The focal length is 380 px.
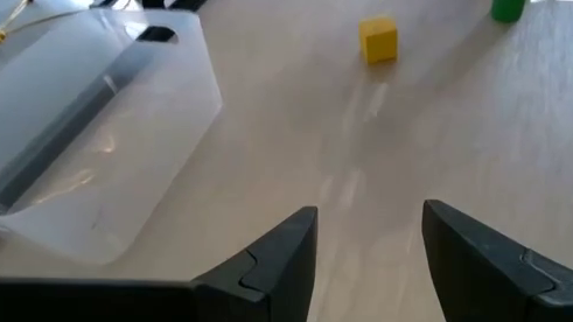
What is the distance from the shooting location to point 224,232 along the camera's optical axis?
0.272m

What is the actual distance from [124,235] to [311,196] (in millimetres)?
132

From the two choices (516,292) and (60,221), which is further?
(60,221)

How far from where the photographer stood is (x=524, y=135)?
0.267 m

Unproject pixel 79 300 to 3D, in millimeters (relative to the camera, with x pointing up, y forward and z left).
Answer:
(-13, 37, 19)

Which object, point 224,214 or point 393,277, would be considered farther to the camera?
point 224,214

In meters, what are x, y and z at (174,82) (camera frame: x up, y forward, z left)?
(0.076, 0.372, 0.106)

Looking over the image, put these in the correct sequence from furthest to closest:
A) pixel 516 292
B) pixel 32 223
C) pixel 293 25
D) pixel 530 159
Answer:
pixel 293 25, pixel 530 159, pixel 32 223, pixel 516 292

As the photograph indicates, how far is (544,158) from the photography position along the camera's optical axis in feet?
0.824

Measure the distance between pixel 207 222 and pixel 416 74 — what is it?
220 mm

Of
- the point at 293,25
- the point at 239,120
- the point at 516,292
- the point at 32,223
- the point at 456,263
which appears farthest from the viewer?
the point at 293,25

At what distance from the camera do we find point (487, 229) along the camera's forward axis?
3.18 inches

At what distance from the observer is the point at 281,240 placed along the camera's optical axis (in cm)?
7.7

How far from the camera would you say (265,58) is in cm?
39.4

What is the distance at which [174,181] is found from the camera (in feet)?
1.025

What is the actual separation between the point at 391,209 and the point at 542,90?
17.0 cm

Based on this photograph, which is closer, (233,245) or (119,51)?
(233,245)

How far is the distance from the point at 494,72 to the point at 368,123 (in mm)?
124

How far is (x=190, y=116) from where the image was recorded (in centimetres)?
34.4

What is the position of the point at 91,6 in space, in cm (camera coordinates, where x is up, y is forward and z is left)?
(101.2, 257.1, 126.5)

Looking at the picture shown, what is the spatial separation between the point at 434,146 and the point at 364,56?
0.424ft

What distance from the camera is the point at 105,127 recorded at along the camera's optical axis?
0.368 metres

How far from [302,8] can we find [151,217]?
0.961 feet
